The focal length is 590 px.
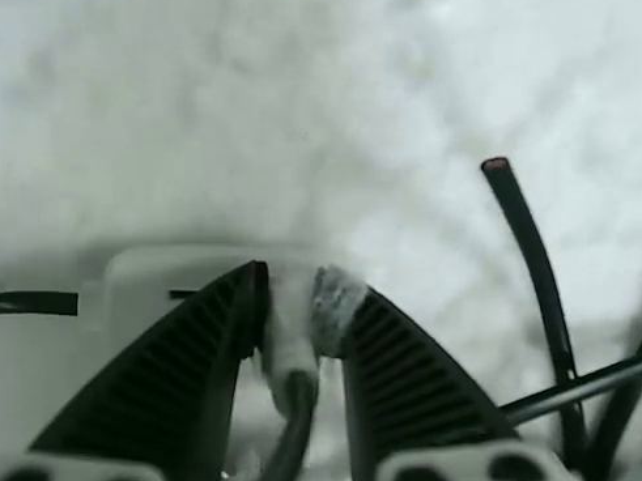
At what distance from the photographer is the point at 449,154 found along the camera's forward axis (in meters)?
0.137

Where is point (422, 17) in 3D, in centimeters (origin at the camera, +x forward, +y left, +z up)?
(13.3, -2.3, 5.0)

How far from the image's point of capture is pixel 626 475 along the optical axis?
14.8 centimetres

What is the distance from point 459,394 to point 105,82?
0.102 m

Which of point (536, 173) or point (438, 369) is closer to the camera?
point (438, 369)

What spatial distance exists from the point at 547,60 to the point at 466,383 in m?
0.077

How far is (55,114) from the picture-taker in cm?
13.6

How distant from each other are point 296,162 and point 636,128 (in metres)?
0.076

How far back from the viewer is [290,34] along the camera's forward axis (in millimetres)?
133

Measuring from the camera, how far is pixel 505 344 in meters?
0.145

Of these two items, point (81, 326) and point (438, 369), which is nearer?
point (438, 369)

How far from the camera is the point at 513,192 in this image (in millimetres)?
139

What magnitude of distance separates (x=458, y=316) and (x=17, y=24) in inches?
4.87

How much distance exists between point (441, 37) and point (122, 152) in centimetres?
7.8

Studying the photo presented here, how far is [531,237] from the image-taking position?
0.460ft

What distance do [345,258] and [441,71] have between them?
4.8 cm

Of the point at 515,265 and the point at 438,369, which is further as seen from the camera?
the point at 515,265

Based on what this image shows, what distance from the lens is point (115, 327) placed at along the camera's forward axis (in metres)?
0.147

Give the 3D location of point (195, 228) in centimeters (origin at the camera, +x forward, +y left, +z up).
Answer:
(14.1, 3.0, 0.3)

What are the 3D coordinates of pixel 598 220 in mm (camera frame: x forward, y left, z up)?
(139, -63, 5)

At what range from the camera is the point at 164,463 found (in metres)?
0.082
